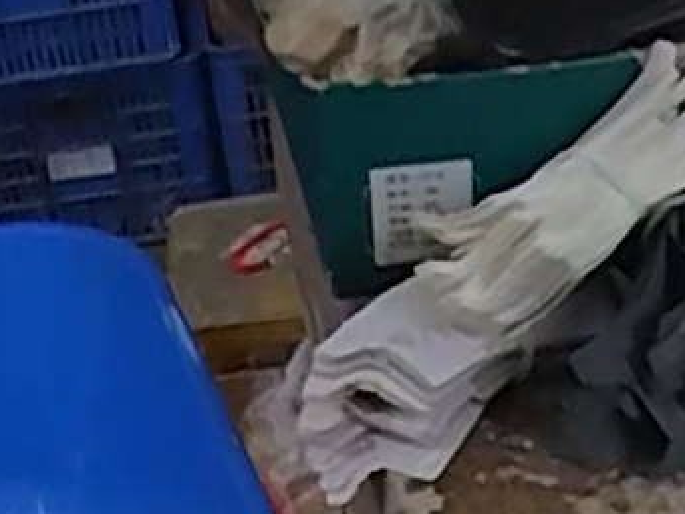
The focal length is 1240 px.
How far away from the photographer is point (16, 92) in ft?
6.207

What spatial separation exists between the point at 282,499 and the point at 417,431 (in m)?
0.640

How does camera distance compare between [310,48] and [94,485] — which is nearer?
[310,48]

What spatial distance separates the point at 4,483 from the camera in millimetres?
781

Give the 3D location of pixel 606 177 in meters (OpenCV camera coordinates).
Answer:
(0.093, -0.028, 0.444)

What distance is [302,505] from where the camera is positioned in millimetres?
1043

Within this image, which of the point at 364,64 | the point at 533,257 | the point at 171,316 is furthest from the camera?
the point at 171,316

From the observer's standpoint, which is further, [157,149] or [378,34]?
[157,149]

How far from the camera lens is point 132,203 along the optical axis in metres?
2.095

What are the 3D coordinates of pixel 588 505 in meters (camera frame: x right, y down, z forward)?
(0.080, 0.081, 0.410)

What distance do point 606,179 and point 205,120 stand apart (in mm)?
1635

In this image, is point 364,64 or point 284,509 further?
point 284,509

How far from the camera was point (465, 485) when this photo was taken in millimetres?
422

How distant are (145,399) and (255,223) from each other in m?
0.618

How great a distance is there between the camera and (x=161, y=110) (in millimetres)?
2016

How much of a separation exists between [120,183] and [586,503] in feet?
5.710

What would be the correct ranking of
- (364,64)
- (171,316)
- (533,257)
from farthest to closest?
(171,316) > (364,64) > (533,257)

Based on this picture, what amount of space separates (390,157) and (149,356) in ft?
0.875

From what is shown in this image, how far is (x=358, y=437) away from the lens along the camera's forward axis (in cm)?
43.8

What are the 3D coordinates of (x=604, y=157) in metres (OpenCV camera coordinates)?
(0.094, -0.036, 0.451)

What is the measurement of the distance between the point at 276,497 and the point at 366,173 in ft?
1.961

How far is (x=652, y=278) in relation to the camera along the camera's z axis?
0.407m

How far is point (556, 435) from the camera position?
441 mm
